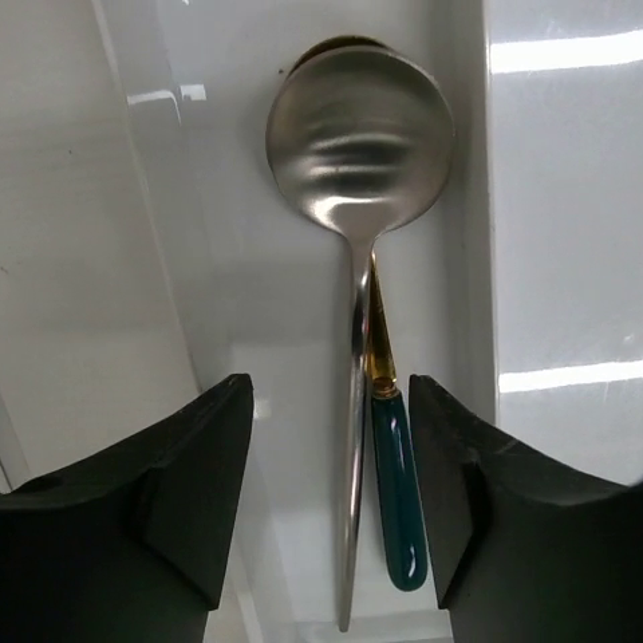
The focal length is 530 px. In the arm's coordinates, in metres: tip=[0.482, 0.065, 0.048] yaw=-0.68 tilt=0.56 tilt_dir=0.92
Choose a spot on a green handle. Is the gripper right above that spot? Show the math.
Green handle: pixel (406, 559)
Going straight down, the gripper lands at: (329, 358)
Gap right in the picture ~ 0.027 m
Gap up in the picture ~ -0.075 m
Picture right, in the arm's axes = (cos(yaw), sin(yaw)) = (cos(-0.68), sin(-0.68)) = (0.778, -0.629)
Picture up, in the arm's axes = (-sin(yaw), cos(yaw)) = (0.629, 0.778)
Move = gap right * picture right + gap up * picture up = 0.027 * (0.778, -0.629) + (-0.075) * (0.629, 0.778) = (-0.026, -0.075) m
Goal = tip + move = (0.482, 0.065) + (-0.026, -0.075) = (0.456, -0.010) m
Distance to move = sqrt((-0.026)**2 + (-0.075)**2) = 0.079 m
Lined up (within 0.02 m)? 0.079 >= 0.02, so no
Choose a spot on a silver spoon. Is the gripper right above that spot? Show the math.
Silver spoon: pixel (359, 130)
Going straight down, the gripper lands at: (329, 358)
Gap right in the picture ~ 0.009 m
Gap up in the picture ~ 0.068 m
Picture right, in the arm's axes = (cos(yaw), sin(yaw)) = (cos(-0.68), sin(-0.68)) = (0.778, -0.629)
Picture up, in the arm's axes = (-sin(yaw), cos(yaw)) = (0.629, 0.778)
Move = gap right * picture right + gap up * picture up = 0.009 * (0.778, -0.629) + 0.068 * (0.629, 0.778) = (0.050, 0.047) m
Goal = tip + move = (0.482, 0.065) + (0.050, 0.047) = (0.532, 0.112) m
Distance to move = sqrt(0.050**2 + 0.047**2) = 0.069 m
Lined up (within 0.02 m)? 0.069 >= 0.02, so no
